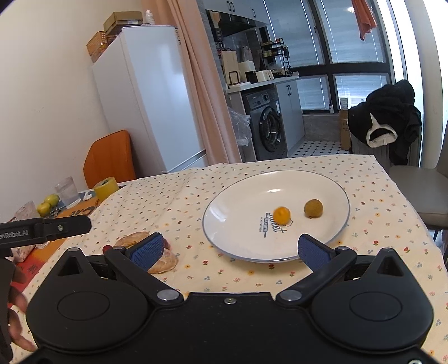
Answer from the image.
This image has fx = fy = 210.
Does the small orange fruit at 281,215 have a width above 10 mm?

Yes.

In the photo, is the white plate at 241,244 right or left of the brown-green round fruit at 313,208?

Left.

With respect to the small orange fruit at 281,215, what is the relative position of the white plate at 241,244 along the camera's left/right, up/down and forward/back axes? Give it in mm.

Left: 58 mm; down: 38 mm; back: 11 mm.

